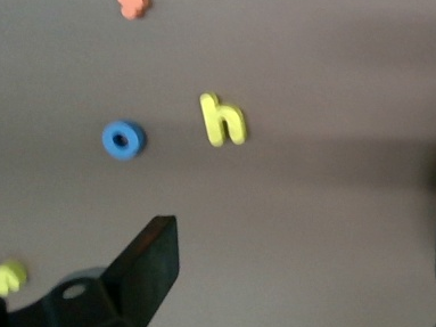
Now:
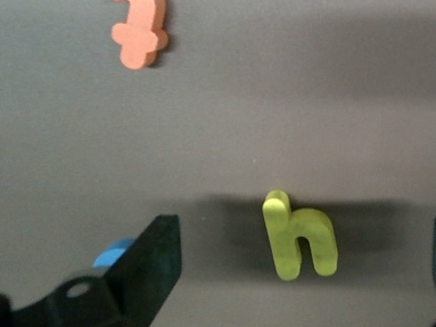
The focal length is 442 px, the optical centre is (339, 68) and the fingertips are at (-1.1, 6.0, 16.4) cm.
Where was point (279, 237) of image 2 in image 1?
[210, 119]
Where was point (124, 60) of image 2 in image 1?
[123, 13]
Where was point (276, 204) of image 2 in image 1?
[208, 100]
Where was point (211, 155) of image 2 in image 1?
[172, 71]
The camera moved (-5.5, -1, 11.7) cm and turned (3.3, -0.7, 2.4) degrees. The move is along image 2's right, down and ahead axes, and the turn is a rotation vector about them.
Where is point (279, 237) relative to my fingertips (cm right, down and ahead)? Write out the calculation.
In image 1: (210, 119)
Lens distortion: small
Without the rotation = (210, 119) rotated by (-3.3, 0.7, -2.4) degrees = (218, 150)
Disparity in y = 150 − 237 = -87 px
Pixels from centre = 150 − 68 = 82 px
Depth = (focal length × move down − pixels from centre × move ahead) / disparity = (442 × (-1) − 82 × 11.7) / (-87) = (-442 − 959.4) / (-87) = -1401.4 / (-87) = 16.1 cm
Right of the camera = (x − centre x) × depth / focal length = (279 − 339) × 16.1 / 442 = -2.2 cm
Down from the camera = (y − centre y) × depth / focal length = (237 − 68) × 16.1 / 442 = 6.2 cm
From the fingertips = (right, down, depth) − fingertips = (-2.2, 6.2, 16.1) − (-1.1, 6.0, 16.4) = (-1.1, 0.2, -0.3) cm
Between the fingers? yes
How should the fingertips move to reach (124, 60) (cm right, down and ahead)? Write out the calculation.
In image 1: (123, 13)
Lens distortion: small, but there's too little parallax to triangulate reliably
Depth ≈ 15.0 cm
Right of the camera = (x − centre x) × depth / focal length = (124 − 339) × 15.0 / 442 = -7.3 cm
Down from the camera = (y − centre y) × depth / focal length = (60 − 68) × 15.0 / 442 = -0.3 cm
From the fingertips = (right, down, depth) − fingertips = (-7.3, -0.3, 15.0) − (-1.1, 6.0, 16.4) = (-6.2, -6.3, -1.4) cm
Between the fingers? no
